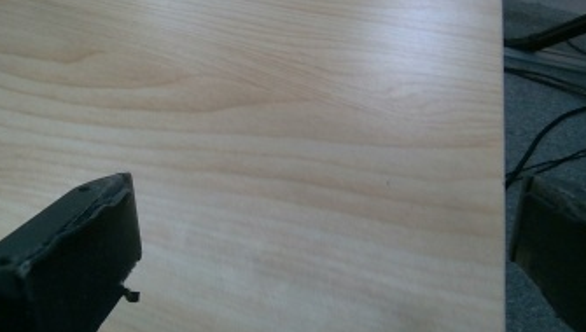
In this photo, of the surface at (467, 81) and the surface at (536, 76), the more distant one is the surface at (536, 76).
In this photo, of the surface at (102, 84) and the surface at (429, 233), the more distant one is the surface at (102, 84).
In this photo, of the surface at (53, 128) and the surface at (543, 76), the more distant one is the surface at (543, 76).
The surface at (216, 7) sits 8.4 inches from the camera.
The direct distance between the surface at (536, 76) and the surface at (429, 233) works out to 46.4 inches.
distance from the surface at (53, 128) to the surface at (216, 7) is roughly 4.2 inches
